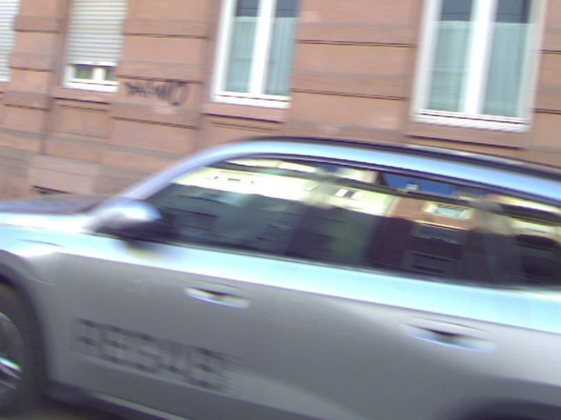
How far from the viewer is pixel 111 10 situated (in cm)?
813

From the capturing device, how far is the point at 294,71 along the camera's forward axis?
6888 mm

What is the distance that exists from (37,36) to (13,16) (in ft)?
2.56

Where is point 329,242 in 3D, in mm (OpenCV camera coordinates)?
(199, 131, 2959)

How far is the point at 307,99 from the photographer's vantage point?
682cm

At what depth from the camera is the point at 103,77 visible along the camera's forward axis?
8.32 meters

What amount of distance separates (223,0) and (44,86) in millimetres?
2626

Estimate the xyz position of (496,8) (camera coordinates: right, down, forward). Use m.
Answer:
(1.97, -1.79, 6.37)

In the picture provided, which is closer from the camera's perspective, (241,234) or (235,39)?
(241,234)

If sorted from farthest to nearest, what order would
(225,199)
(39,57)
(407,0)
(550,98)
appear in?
(39,57) → (407,0) → (550,98) → (225,199)

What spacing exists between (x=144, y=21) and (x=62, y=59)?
1429 millimetres

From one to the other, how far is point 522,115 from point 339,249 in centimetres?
384

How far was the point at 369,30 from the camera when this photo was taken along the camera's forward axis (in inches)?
255

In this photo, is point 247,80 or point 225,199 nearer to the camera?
point 225,199

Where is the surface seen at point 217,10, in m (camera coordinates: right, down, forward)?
(-0.70, -2.11, 7.34)

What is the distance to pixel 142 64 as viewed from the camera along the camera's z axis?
300 inches

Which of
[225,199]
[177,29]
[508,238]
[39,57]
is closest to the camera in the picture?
[508,238]

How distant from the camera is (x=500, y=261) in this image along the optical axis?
2.74 m

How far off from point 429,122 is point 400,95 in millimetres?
412

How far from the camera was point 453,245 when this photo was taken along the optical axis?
13.8ft

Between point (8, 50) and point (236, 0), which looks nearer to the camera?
point (236, 0)

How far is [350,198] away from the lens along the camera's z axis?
3.10 meters

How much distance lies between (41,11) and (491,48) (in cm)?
541
